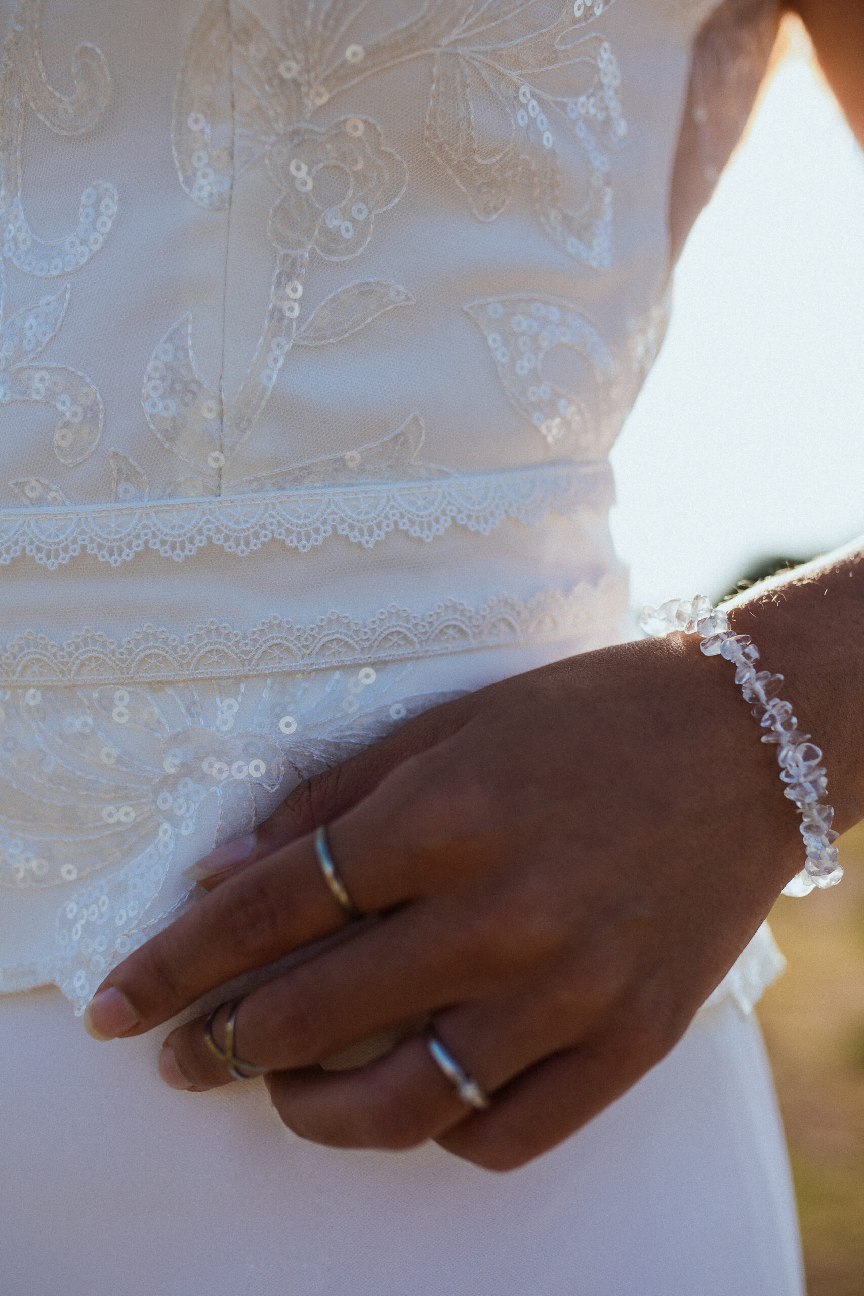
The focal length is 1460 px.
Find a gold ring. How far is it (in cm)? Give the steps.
Position in the image: (333, 875)
Endpoints: (315, 829), (353, 922)
Span in the image = sqrt((353 - 315)^2 + (922 - 829)^2) = 100 px
True span ≈ 1.8 cm
Depth = focal length * true span / span in the image = 1460 * 1.8 / 100 = 26.3 cm
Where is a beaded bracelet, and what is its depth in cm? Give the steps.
Position in the image: (771, 721)
Endpoints: (693, 599), (841, 876)
Span in the image = sqrt((841 - 693)^2 + (876 - 599)^2) = 314 px
True span ≈ 6.3 cm
Depth = focal length * true span / span in the image = 1460 * 6.3 / 314 = 29.3 cm
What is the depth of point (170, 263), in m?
0.31
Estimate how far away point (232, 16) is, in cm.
30.0
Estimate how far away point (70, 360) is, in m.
0.31
